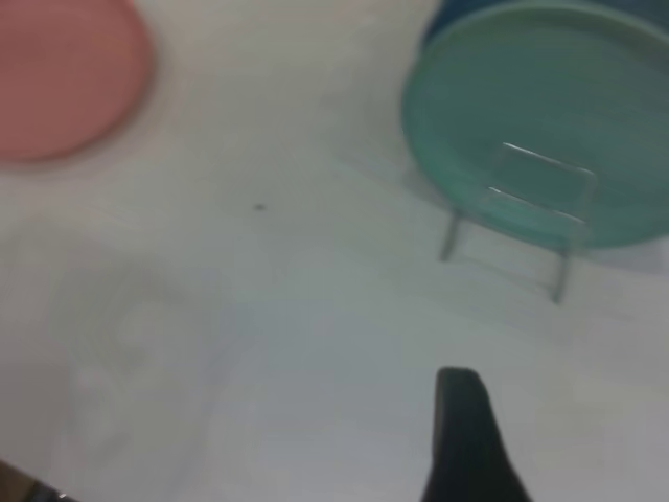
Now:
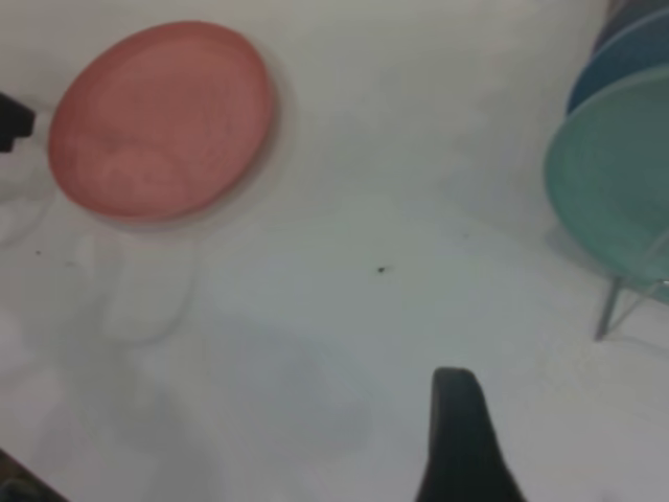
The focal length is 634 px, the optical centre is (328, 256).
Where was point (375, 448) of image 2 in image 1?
[256, 359]
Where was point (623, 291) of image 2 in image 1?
[464, 222]
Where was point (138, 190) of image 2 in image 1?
[10, 135]
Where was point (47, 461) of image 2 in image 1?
out of view
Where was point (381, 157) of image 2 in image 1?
[256, 110]
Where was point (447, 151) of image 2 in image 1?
[317, 107]
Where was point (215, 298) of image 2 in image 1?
[96, 236]
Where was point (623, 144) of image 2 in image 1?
[461, 85]
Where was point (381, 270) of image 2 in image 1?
[259, 208]
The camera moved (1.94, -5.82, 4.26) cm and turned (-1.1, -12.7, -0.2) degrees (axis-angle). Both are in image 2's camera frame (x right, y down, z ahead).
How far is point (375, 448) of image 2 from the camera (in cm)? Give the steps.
Match in image 1: (256, 359)
Lens distortion: small
Corrected for the turn = (256, 359) rotated by (1.1, 12.7, 0.2) degrees = (397, 346)
Shift in y = 346 - 448 = -102 px
Pixels from centre = 346 - 256 = 90 px
Depth = (focal length · move down - pixels from centre · move ahead) / shift = (634 · (-5.82) - 90 · 4.26) / (-102) = (-3689.88 - 383.4) / (-102) = -4073.28 / (-102) = 39.9 cm
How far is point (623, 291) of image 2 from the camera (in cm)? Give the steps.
Match in image 1: (464, 222)
Lens distortion: small
Corrected for the turn = (464, 222) rotated by (1.1, 12.7, 0.2) degrees = (621, 207)
Shift in y = 207 - 291 = -84 px
Pixels from centre = 207 - 256 = -49 px
Depth = (focal length · move down - pixels from centre · move ahead) / shift = (634 · (-5.82) - (-49) · 4.26) / (-84) = (-3689.88 - (-208.74)) / (-84) = -3481.14 / (-84) = 41.4 cm
